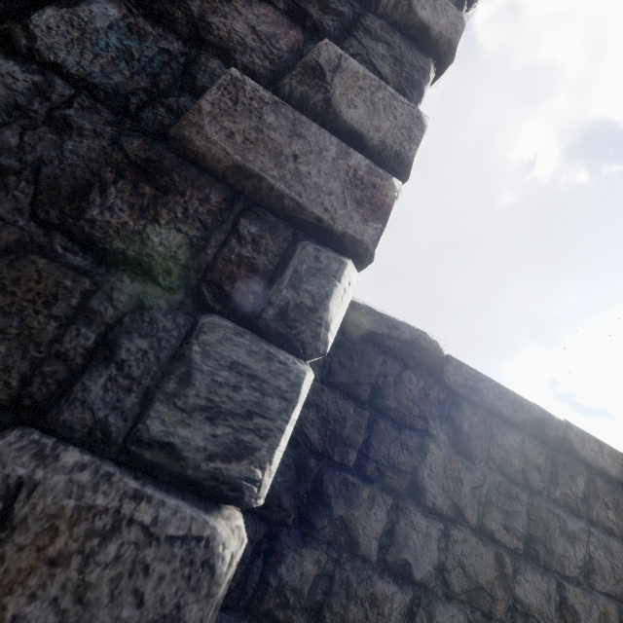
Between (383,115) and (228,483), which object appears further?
(383,115)

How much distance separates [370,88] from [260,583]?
240 cm

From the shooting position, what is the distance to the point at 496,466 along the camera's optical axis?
90.5 inches

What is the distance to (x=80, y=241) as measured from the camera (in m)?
0.79

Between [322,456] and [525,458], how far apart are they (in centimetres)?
166

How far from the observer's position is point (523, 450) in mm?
2414

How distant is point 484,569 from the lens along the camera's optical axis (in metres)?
2.05

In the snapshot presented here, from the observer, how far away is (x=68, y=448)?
2.15 feet

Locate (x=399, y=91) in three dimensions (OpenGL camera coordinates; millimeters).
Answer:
(389, 974, -1376)

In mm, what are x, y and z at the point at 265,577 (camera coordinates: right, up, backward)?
(-246, -1416, -1657)

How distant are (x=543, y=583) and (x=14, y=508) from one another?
121 inches

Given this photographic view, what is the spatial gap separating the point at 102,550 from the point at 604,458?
3.56 m

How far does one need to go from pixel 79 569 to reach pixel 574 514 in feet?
10.6

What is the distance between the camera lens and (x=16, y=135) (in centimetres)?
82

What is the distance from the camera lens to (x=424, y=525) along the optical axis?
6.58 feet

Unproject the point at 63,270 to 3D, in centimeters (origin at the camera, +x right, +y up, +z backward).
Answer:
(-61, 10, -76)

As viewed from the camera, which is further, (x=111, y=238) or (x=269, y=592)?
(x=269, y=592)

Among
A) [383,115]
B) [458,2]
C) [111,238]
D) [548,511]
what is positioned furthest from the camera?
[548,511]

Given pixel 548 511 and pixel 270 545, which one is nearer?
pixel 270 545

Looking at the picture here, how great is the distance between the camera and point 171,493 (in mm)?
692

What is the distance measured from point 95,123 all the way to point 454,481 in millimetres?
2670

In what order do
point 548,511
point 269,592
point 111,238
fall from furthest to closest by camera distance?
point 548,511 → point 269,592 → point 111,238

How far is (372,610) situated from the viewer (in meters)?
1.77
